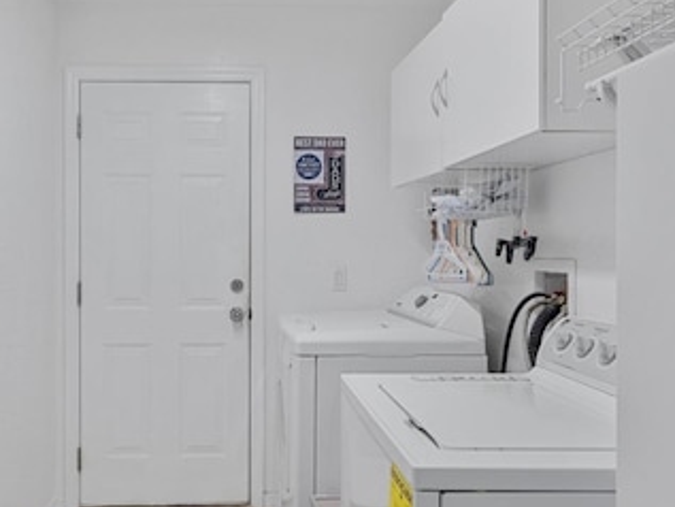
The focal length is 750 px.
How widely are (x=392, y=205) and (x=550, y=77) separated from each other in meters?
2.00

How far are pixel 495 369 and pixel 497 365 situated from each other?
0.06 feet

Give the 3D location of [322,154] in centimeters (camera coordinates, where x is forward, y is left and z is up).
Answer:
(359, 8, 47)

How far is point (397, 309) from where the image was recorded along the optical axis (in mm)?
3453

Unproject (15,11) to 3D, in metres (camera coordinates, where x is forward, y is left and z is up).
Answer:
(2.80, 1.26, 0.95)

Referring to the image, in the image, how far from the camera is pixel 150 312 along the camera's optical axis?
3.51m

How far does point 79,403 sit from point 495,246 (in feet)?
6.66

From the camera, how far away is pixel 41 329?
3.19m

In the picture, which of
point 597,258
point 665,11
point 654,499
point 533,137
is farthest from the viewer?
point 597,258

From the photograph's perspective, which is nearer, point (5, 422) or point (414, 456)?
point (414, 456)

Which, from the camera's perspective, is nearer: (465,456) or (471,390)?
(465,456)

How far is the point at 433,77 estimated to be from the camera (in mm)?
2555

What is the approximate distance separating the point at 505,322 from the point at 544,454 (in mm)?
1641

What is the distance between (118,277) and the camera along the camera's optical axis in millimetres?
3487

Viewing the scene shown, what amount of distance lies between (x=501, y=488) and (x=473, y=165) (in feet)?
4.37

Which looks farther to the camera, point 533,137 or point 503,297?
point 503,297

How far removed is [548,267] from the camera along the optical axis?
252 cm

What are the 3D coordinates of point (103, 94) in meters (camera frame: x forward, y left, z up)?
(3.45, 1.12, 0.75)

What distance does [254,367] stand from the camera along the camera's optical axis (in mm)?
3575

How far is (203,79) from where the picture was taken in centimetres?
350

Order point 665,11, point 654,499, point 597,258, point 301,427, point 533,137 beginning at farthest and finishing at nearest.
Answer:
point 301,427
point 597,258
point 533,137
point 665,11
point 654,499

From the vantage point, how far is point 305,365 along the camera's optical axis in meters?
2.63

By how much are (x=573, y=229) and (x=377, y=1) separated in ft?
5.66
